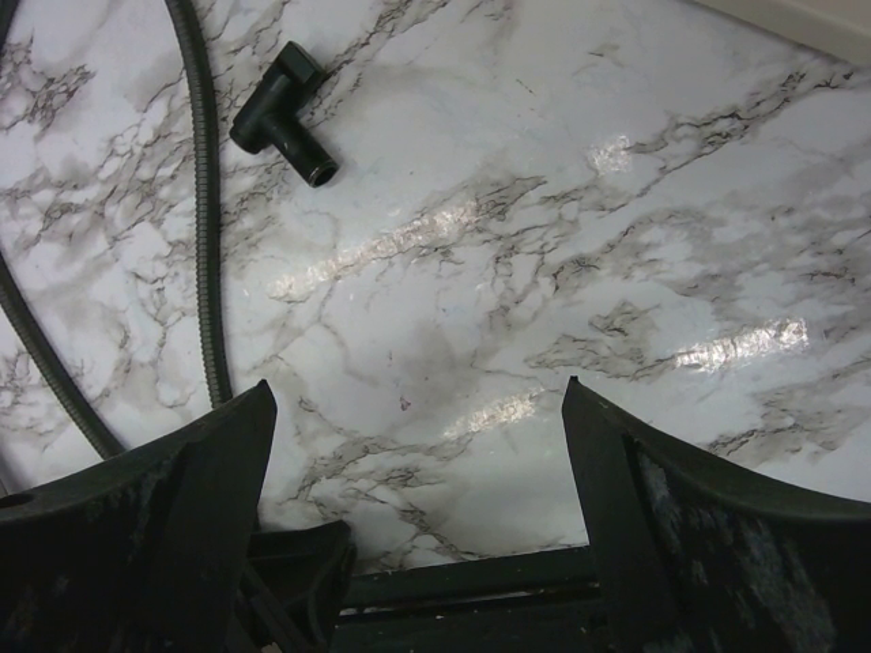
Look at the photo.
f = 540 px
> For alignment with the small black T-shaped fitting, what lateral step should the arm take? Roughly is fine.
89 millimeters to the left, more or less.
> From where this photo was taken, how far away is the small black T-shaped fitting? Roughly is fine.
Somewhere near 300 millimeters.
> How far to the left or right of where the gripper is pointing is the hose at column 195, row 57? Roughly is fine.
139 millimeters to the left, roughly.
> tcp to the hose at column 195, row 57 along the approach axis, how far
Roughly is fine.
I'd say 250 millimeters.
